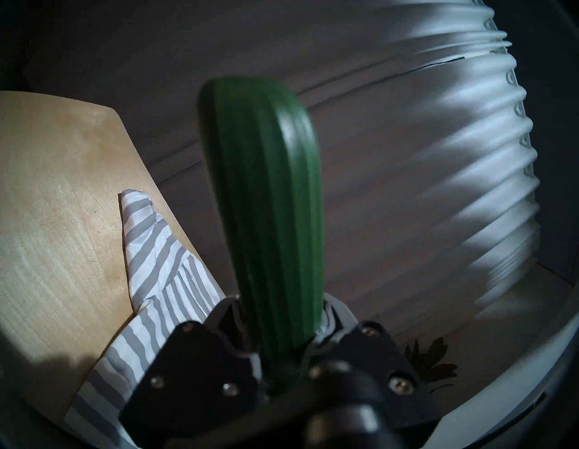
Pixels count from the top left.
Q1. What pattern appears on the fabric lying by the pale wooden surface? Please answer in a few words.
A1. Grey and white stripes

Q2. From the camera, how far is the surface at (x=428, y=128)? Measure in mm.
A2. 1051 mm

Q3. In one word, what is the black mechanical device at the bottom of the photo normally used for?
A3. Gripping

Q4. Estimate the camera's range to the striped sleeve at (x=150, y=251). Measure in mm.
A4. 297 mm

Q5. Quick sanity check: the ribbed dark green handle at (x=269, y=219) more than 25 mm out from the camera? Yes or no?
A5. yes

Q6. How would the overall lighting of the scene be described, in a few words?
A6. Dim, with strong shadows

